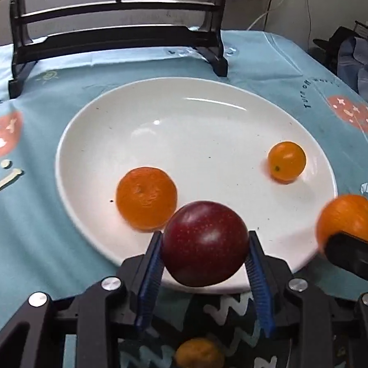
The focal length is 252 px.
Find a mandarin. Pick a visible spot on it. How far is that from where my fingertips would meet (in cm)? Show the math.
Where the fingertips would meet: at (203, 238), depth ≈ 13.1 cm
Mandarin: at (145, 198), depth ≈ 16.6 cm
Ahead = object depth − fingertip depth = 16.6 − 13.1 = 3.5 cm
Right of the fingertips ≈ -3.9 cm
Down from the fingertips ≈ -1.7 cm
Total distance = √(ahead² + right² + down²) = √(3.5² + (-3.9)² + (-1.7)²) = 5.5 cm
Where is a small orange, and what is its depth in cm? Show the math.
Position in the image: (286, 162)
Edges: (272, 179), (298, 144)
Size in the image = √((298 − 272)² + (179 − 144)²) = 44 px
Physical size ≈ 4.3 cm
Distance = focal length × physical size / size in the image = 252 × 4.3 / 44 = 24.6 cm
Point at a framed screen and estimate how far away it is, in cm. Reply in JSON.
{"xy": [118, 36], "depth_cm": 35.9}
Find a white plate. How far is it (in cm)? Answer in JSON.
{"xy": [204, 110], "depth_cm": 29.8}
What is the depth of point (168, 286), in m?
0.134
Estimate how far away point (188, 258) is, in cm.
9.7
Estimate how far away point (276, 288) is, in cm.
7.8
